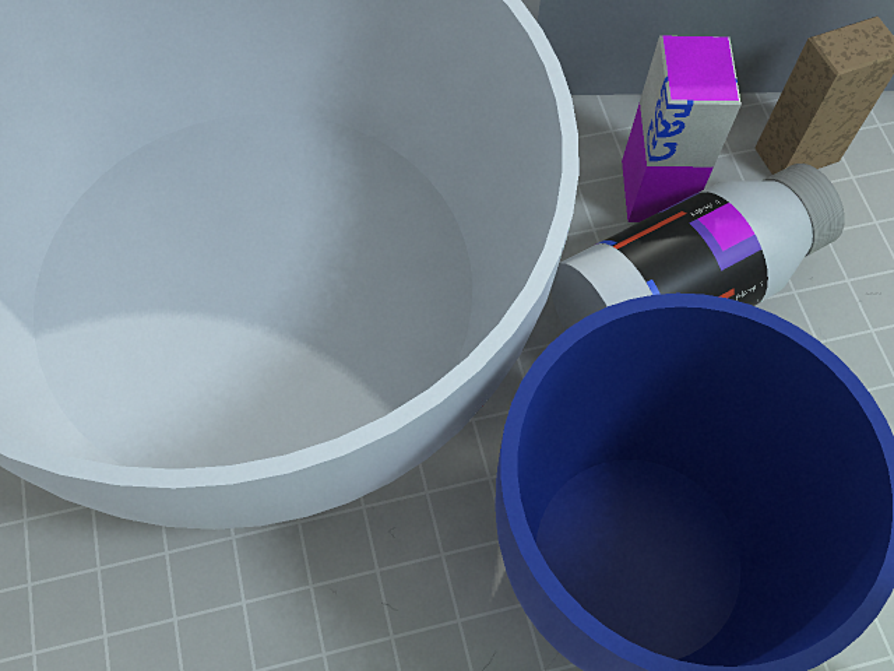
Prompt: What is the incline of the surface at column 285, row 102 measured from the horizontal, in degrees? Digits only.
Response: 58

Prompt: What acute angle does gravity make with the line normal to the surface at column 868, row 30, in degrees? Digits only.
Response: 0

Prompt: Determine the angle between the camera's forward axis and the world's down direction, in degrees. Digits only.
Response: 27

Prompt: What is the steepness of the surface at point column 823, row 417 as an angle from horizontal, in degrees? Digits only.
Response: 88

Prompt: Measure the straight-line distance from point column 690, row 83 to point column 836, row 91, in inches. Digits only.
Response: 2.3

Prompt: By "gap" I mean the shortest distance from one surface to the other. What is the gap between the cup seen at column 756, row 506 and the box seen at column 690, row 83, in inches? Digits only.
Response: 3.0

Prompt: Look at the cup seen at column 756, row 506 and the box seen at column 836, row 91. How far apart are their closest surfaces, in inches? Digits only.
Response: 4.2

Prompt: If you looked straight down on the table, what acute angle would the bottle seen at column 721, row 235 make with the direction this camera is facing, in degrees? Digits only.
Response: 57

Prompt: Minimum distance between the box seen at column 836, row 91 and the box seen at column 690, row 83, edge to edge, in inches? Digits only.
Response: 1.2

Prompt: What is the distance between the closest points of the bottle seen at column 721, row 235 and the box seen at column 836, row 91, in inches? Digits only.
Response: 0.5

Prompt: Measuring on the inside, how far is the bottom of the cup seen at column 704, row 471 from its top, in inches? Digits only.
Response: 3.1

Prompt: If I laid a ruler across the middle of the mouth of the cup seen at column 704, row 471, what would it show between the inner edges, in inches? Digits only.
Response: 3.5

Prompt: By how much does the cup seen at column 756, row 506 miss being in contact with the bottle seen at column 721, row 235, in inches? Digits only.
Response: 0.4

